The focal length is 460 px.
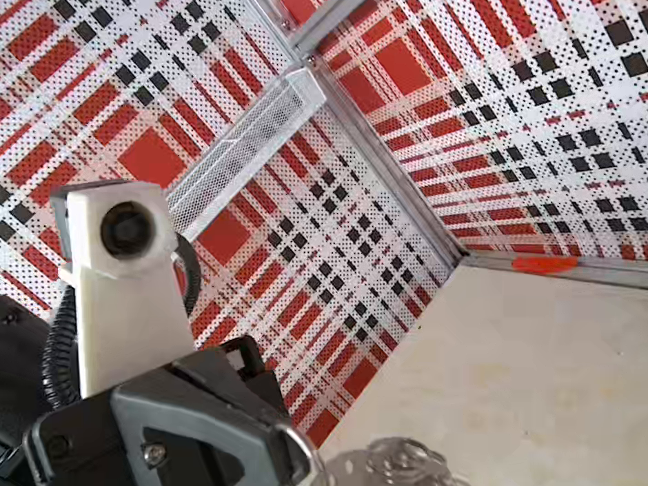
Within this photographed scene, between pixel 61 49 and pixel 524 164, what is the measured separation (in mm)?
653

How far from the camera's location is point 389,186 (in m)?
0.860

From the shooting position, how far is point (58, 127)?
2.187ft

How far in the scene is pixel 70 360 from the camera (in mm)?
210

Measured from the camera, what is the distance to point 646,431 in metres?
0.427

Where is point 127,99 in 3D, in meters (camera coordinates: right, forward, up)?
(-0.286, 0.700, 0.193)

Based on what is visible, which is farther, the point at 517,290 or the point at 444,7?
the point at 517,290

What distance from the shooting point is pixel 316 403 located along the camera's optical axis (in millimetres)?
827

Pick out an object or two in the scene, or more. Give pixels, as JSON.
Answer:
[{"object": "wire clip", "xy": [305, 449]}]

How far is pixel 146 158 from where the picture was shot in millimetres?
711

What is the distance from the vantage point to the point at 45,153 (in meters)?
0.660

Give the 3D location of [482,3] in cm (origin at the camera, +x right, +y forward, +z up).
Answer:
(16.9, 50.8, 23.6)

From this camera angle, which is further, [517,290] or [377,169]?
[377,169]

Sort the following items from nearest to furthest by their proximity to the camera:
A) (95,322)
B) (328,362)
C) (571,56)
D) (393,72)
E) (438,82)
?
1. (95,322)
2. (571,56)
3. (438,82)
4. (393,72)
5. (328,362)

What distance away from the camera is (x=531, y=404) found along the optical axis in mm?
535

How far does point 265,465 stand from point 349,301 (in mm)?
721

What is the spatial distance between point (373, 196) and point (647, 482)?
57.7 centimetres

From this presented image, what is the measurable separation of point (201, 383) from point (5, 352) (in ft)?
0.395
